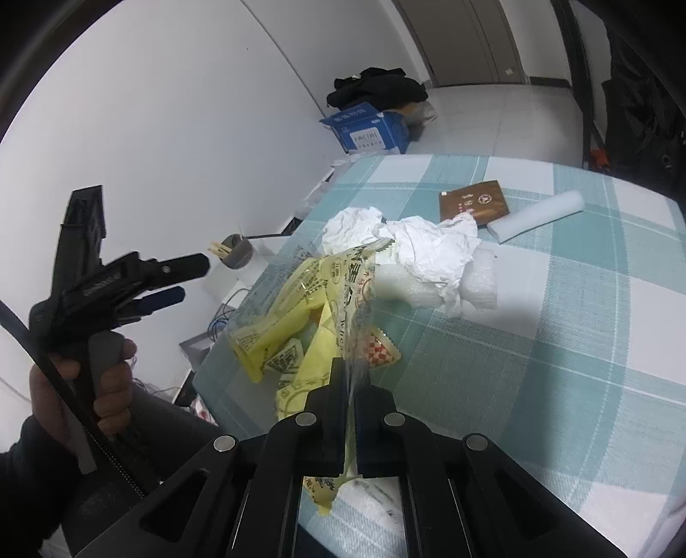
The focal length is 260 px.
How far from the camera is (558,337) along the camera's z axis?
0.397ft

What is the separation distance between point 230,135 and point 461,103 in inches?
57.02

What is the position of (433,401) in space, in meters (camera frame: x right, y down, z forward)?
(0.049, 0.061, 0.141)

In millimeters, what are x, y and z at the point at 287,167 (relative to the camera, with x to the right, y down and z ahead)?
(-263, -536, 978)

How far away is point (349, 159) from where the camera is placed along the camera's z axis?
3.557ft

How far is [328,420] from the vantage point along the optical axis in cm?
8.0

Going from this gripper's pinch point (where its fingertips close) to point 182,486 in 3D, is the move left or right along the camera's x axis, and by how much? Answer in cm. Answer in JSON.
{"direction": "left", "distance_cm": 4.4}

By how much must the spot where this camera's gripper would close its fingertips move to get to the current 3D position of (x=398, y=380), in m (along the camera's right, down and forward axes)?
(0.029, 0.015, 0.029)

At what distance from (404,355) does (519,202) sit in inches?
6.42

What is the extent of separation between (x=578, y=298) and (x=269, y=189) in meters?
1.043

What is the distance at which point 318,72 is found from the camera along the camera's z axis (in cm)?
93.9

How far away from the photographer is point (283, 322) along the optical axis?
19.6 centimetres

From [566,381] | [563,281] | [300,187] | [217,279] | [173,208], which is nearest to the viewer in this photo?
[566,381]

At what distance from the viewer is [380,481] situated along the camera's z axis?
0.126 m

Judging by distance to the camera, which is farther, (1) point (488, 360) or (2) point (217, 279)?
(2) point (217, 279)

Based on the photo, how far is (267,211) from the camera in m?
0.970

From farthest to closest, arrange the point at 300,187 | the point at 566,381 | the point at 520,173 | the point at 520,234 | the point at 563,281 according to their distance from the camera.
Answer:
the point at 300,187 > the point at 520,173 > the point at 520,234 > the point at 563,281 > the point at 566,381

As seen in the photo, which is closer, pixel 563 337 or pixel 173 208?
pixel 563 337

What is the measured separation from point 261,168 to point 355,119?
1.562 feet

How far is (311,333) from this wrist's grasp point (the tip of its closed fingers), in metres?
0.079

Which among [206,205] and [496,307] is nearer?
[496,307]

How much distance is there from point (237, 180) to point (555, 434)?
3.410ft

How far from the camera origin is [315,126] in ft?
3.347

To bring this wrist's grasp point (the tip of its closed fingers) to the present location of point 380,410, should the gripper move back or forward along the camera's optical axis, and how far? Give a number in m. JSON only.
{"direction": "back", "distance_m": 0.044}

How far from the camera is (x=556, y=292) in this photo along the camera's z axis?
0.134 m

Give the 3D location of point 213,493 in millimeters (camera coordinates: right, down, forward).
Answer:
(-33, 47, 44)
